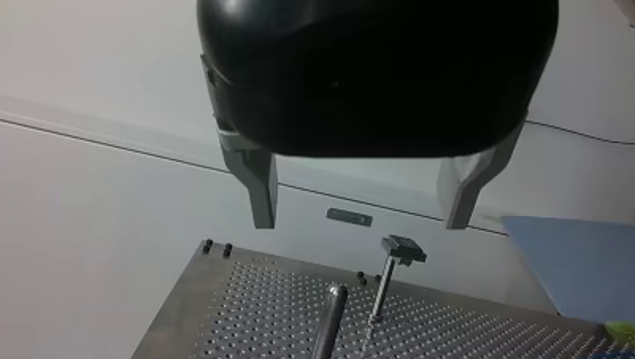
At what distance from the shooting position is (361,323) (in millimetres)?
593

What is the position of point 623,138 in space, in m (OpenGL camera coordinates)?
(0.917, 0.121, -1.443)

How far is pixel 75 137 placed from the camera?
1163 mm

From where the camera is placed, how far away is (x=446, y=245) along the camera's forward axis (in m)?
1.237

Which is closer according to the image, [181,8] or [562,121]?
[181,8]

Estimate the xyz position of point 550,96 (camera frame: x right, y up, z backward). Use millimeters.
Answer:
(679, 243, -1411)

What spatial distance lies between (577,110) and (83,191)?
1.373m

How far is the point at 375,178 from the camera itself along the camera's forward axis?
1442mm

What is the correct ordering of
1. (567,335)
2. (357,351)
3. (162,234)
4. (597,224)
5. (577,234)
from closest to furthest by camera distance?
(357,351), (567,335), (162,234), (577,234), (597,224)

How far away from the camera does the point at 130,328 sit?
4.125ft

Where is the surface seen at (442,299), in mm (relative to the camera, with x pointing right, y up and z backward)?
(193, -186, -742)

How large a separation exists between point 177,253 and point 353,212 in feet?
1.502

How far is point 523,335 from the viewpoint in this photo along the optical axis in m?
0.678

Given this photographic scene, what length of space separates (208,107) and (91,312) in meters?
0.620

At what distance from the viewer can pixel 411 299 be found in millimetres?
711

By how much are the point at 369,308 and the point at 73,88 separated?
1.098 metres

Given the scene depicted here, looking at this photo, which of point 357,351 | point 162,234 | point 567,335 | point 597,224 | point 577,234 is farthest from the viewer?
point 597,224

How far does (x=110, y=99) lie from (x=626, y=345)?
1304mm

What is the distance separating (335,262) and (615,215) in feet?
3.003

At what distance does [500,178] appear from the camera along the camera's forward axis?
145.0 centimetres

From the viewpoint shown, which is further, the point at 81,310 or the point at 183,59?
the point at 183,59

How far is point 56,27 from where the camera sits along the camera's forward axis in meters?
1.311

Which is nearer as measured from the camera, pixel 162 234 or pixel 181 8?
pixel 162 234
